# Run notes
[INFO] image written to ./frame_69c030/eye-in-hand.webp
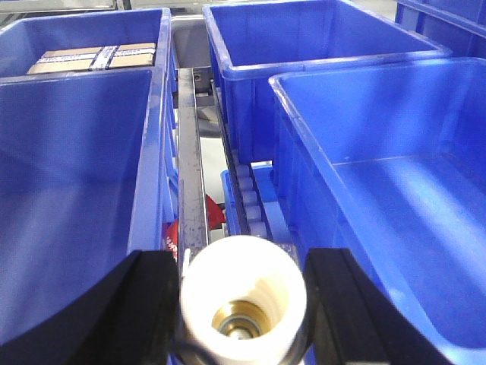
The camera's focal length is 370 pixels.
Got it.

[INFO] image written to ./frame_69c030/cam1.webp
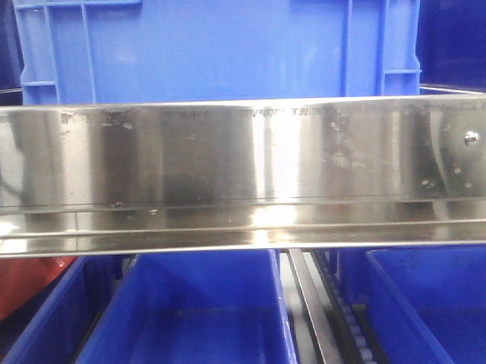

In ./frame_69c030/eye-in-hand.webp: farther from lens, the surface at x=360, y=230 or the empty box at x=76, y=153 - the empty box at x=76, y=153
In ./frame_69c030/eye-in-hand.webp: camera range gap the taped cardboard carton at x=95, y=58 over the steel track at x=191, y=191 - 33.8 centimeters
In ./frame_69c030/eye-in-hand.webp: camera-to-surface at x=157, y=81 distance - 48.5 centimeters
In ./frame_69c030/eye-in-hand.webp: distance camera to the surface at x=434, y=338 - 19.9 centimeters
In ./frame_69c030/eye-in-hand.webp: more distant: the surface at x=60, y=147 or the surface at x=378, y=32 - the surface at x=378, y=32
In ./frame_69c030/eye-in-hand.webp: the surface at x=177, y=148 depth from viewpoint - 62.3 centimeters
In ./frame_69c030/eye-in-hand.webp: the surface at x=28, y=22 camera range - 89.3 centimeters
